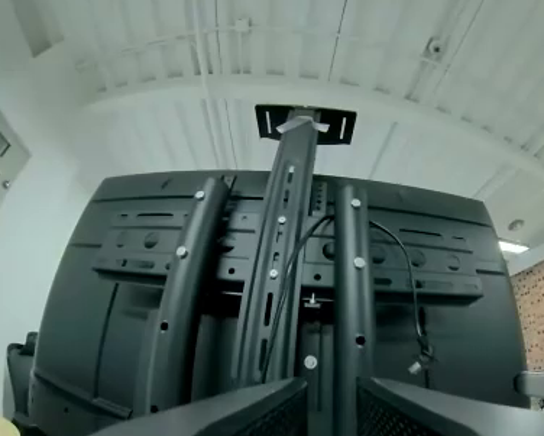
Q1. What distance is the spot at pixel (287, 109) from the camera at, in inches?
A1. About 22.0 inches

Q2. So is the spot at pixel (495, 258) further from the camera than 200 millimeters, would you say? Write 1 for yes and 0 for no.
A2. 1

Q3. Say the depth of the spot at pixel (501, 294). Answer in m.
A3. About 0.284 meters

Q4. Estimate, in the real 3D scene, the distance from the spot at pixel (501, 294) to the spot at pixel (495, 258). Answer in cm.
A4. About 9.4 centimeters

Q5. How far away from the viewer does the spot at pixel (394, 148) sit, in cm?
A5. About 171.5 centimeters

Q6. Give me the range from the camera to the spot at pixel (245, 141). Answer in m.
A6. About 1.993 meters

